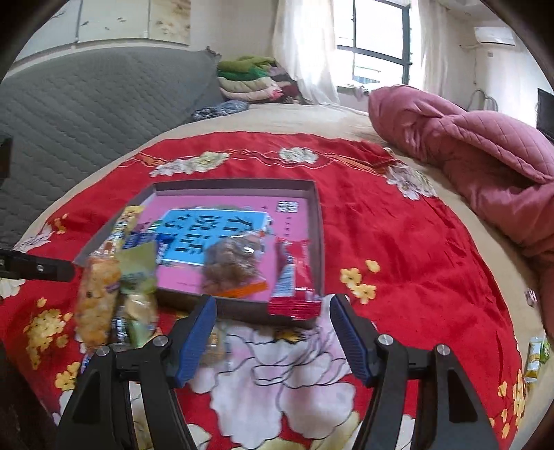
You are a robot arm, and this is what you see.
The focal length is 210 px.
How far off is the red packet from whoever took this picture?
~162 millimetres
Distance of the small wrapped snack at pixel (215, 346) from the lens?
~139 millimetres
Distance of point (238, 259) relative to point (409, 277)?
~195 millimetres
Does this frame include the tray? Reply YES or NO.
YES
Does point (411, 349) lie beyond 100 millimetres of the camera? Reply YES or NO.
NO
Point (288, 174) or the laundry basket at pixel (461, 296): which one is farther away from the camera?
not visible
